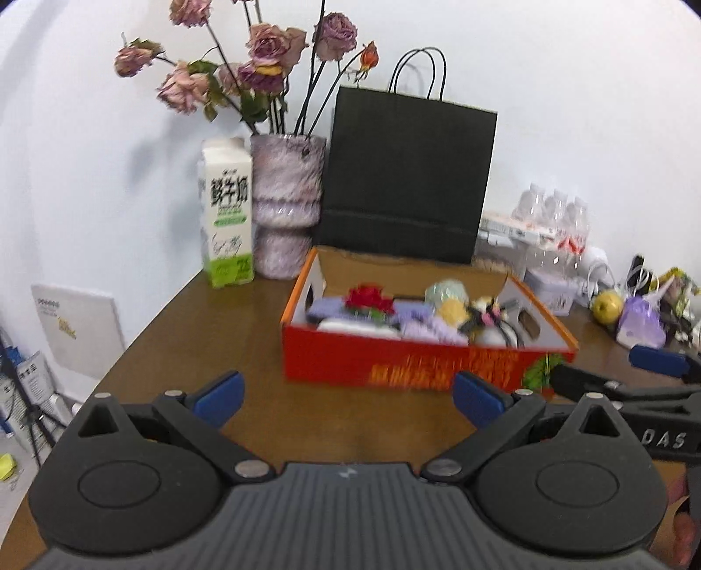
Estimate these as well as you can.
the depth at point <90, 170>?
Point <90, 170> sits about 55.8 cm away.
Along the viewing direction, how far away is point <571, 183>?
It's roughly 55.8 cm from the lens.
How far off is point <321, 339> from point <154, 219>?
It's about 55.3 cm.
